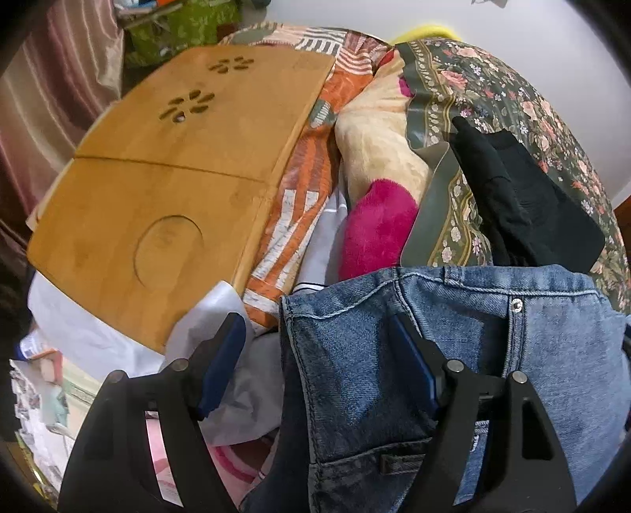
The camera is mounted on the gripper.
(1) Report the depth value at the wooden tray at pixel (158, 177). (Unit: mm) Just the number.
Solution: 196
(2) How far back from the lens is the jeans at pixel (493, 335)? (Unit: mm) Just the number.
Solution: 85
(3) Nearer to camera: the spot at pixel (503, 347), or the spot at pixel (302, 281)?
Solution: spot at pixel (503, 347)
(4) camera to the spot at pixel (458, 195) distance pls
(Unit: mm) Just the number.
Solution: 189
(5) what is distance of the spot at pixel (145, 332) to the camera
(Unit: mm) Just the number.
Solution: 148
(6) what is distance of the spot at pixel (396, 55) to the camera
(Unit: mm) Just the number.
Solution: 380
(7) Could you estimate how far the spot at pixel (128, 239) is from the camera? (Unit: mm) Just the number.
Solution: 171
(8) Report the depth value at the spot at pixel (198, 275). (Unit: mm) Just the number.
Solution: 170
